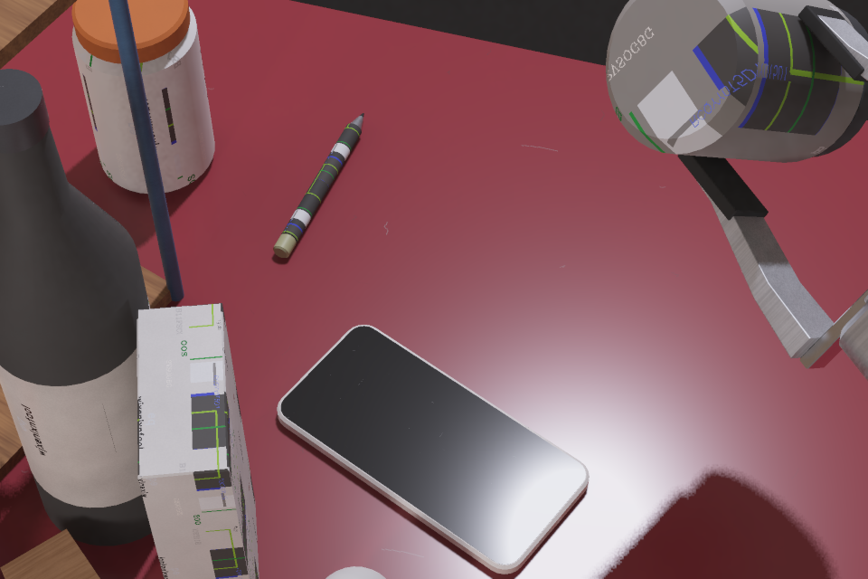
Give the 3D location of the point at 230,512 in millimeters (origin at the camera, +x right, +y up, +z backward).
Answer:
(-88, -96, -801)

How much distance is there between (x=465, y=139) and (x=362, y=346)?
16.7 centimetres

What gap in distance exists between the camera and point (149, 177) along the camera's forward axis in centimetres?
95.7

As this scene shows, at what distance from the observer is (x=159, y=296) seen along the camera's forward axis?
1035mm

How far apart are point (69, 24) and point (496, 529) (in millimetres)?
452

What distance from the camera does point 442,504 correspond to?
957 millimetres

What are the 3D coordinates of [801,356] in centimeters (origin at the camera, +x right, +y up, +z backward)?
(15.6, -2.9, -78.6)

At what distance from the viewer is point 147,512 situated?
0.794 m

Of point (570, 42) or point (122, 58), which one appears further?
point (570, 42)

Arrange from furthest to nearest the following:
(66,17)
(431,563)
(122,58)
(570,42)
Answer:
1. (570,42)
2. (66,17)
3. (431,563)
4. (122,58)

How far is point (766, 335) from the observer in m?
1.029

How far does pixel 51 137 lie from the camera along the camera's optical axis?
75.2cm

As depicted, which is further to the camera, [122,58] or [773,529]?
[773,529]

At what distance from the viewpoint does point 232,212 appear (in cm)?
108.3

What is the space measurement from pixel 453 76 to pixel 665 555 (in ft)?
1.145

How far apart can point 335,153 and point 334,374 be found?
0.155 metres

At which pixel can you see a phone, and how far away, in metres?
(434, 448), 0.977 metres

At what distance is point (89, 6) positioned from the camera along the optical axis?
3.300 feet
